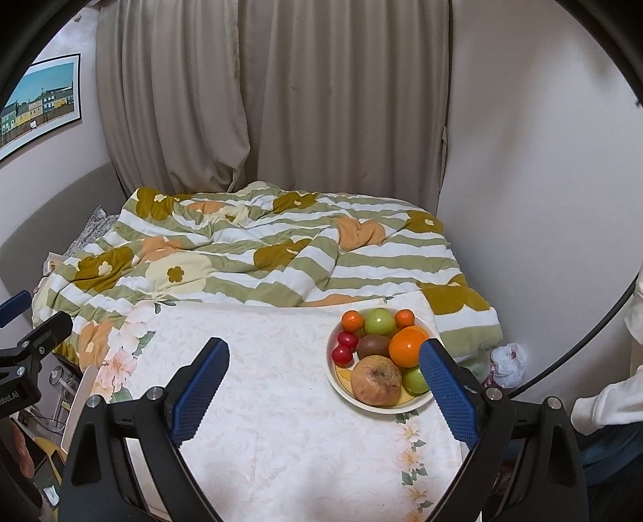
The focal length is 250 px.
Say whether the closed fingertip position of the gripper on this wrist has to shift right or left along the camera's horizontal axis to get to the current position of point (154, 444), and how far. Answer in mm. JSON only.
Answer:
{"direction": "left", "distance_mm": 48}

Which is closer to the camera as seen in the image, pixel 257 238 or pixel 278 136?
pixel 257 238

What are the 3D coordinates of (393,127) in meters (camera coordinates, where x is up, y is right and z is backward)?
(0.832, 0.400, -1.175)

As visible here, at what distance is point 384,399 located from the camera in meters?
0.280

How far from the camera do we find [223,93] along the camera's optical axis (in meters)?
0.940

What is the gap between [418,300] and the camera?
1.540ft

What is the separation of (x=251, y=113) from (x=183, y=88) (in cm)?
43.6

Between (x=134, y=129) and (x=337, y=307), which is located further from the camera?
(x=134, y=129)

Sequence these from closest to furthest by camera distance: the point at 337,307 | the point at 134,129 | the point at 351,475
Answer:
the point at 351,475 < the point at 337,307 < the point at 134,129

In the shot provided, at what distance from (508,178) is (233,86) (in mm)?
1301

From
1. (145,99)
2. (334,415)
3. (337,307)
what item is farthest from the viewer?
(145,99)

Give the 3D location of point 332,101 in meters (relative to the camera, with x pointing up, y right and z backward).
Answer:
(0.926, 0.055, -1.082)

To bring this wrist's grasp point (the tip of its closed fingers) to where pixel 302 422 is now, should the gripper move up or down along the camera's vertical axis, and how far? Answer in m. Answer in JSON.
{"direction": "down", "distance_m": 0.172}

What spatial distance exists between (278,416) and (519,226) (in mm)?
900

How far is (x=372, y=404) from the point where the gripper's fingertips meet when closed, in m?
0.218

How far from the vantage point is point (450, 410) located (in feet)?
0.249

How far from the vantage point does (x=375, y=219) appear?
1057 millimetres

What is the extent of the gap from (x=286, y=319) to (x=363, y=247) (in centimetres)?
57.5

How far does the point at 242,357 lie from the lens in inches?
15.03

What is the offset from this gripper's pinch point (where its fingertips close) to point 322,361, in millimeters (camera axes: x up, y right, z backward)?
(-105, 0, -253)

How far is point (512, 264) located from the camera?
2.282ft

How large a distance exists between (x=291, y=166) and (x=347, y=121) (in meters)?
0.431

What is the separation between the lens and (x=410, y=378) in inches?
12.18

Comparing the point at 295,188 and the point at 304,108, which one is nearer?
the point at 304,108

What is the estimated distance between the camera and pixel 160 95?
875mm

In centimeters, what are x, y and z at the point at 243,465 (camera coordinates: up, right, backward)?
(-25.6, -10.6, -24.5)

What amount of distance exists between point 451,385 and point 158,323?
0.521 m
